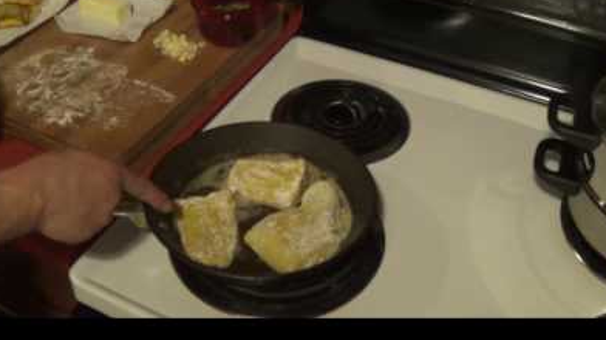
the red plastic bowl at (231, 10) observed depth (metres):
1.566
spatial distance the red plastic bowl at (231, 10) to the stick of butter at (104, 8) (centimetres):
19.9
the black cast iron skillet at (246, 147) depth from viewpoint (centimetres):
139.5
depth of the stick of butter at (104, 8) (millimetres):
1598
